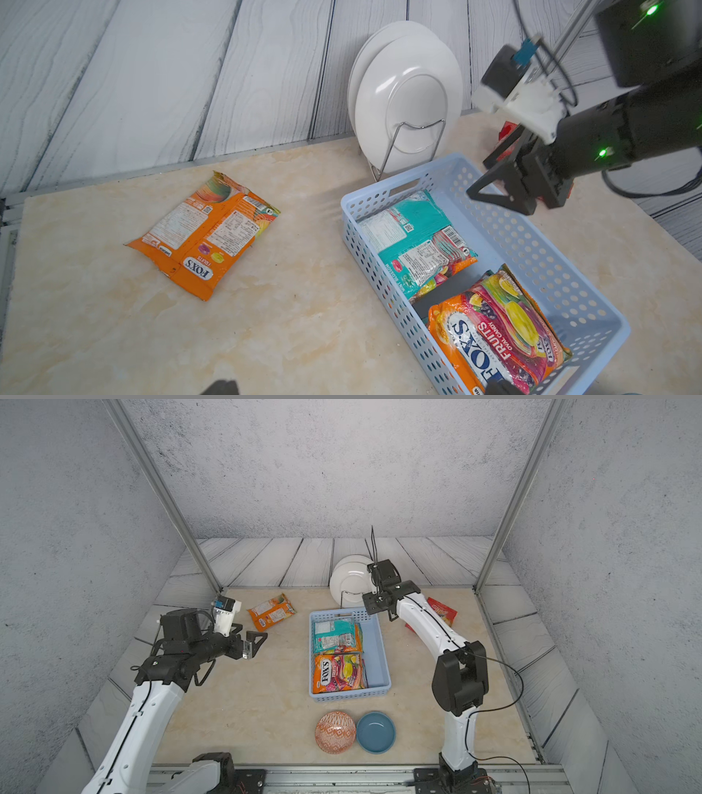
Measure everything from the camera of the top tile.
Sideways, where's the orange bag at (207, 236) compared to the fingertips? Left 208mm
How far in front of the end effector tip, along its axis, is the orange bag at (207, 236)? Around 275mm
